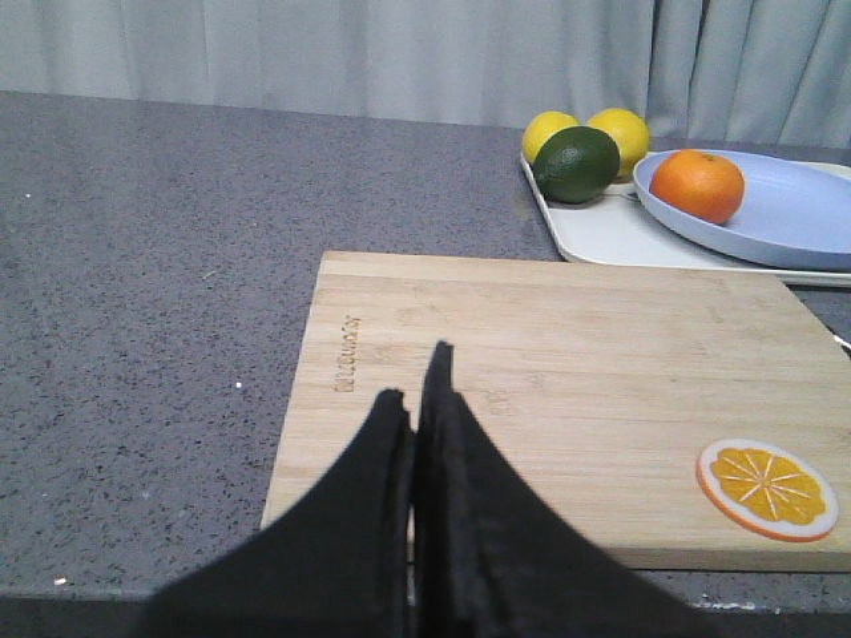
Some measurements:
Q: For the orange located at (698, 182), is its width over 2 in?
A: yep
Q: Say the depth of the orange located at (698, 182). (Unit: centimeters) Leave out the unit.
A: 54
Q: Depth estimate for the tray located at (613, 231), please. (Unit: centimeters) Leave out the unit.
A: 56
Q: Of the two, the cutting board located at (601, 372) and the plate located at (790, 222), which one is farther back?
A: plate
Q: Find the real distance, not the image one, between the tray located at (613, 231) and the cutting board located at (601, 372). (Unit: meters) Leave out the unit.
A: 0.23
